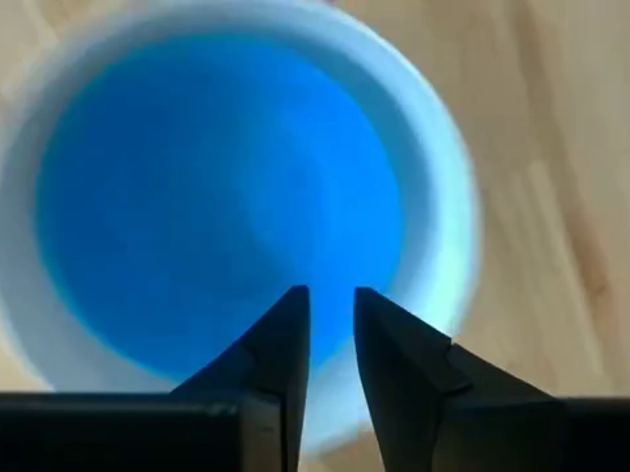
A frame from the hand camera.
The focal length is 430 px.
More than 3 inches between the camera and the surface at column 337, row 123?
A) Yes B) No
A)
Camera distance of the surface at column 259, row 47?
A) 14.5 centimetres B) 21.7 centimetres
A)
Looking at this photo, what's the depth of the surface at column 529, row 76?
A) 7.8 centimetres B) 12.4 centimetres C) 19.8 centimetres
C)
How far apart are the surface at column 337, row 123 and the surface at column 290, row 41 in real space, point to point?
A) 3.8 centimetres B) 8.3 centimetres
A)
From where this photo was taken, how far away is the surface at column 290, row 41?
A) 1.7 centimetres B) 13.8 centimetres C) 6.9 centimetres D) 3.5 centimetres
B)
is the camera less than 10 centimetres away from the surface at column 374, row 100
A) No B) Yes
A)
